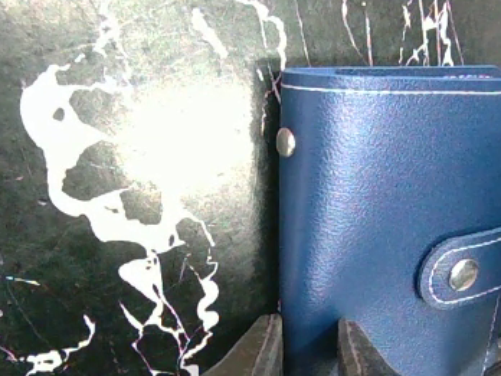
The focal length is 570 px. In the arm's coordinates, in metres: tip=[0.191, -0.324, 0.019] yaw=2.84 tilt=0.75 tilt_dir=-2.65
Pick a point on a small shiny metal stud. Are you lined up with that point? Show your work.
Small shiny metal stud: at (464, 272)
Where the gripper would land, going straight down: (307, 331)
Error right in the image ≈ 0.040 m
Error up in the image ≈ 0.013 m
Image right, in the arm's axes = (cos(yaw), sin(yaw)) = (cos(2.84), sin(2.84)) = (-0.955, 0.297)
Image up, in the arm's axes = (-sin(yaw), cos(yaw)) = (-0.297, -0.955)
Move = error right × image right + error up × image up = 0.040 × (-0.955, 0.297) + 0.013 × (-0.297, -0.955) = (-0.042, -0.001) m
Goal = tip + move = (0.191, -0.324) + (-0.042, -0.001) = (0.149, -0.325) m
Distance to move = √((-0.042)² + (-0.001)²) = 0.042 m
Lined up (within 0.02 m)? 0.042 ≥ 0.02, so no
